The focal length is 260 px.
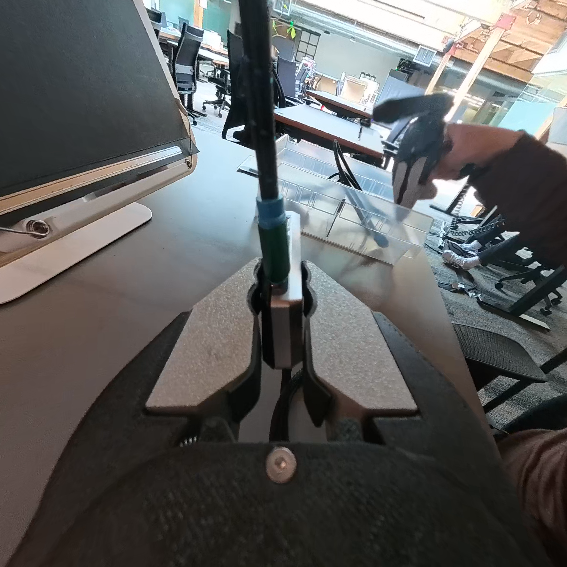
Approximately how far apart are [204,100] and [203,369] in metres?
5.352

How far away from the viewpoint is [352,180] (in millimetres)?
465

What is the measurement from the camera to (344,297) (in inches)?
4.04

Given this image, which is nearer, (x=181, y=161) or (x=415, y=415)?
(x=415, y=415)

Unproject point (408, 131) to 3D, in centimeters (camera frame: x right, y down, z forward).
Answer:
(20.7, -25.3, 43.1)

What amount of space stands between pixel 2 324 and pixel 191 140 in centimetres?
26.4

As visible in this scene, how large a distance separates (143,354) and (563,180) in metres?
0.557

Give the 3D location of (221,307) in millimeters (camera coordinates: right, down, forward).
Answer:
(-24, 9, 97)

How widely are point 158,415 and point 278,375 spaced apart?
0.183 m

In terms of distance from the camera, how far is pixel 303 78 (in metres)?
4.960

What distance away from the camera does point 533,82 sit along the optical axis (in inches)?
188.53

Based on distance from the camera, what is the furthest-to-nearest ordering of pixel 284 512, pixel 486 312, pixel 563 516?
pixel 486 312
pixel 563 516
pixel 284 512

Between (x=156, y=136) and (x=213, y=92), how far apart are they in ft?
19.411

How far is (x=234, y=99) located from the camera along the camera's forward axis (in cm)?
187.3

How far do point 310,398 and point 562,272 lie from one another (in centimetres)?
245.3

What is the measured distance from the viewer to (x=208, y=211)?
424 millimetres

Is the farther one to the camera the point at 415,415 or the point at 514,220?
the point at 514,220

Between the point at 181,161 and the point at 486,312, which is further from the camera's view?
the point at 486,312

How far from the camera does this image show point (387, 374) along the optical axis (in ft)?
0.235

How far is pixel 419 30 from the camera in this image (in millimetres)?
5021

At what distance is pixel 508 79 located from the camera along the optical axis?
5025 millimetres

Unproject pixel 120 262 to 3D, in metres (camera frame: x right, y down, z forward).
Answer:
(-0.182, -0.023, 0.287)

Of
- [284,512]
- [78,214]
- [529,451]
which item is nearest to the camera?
[284,512]
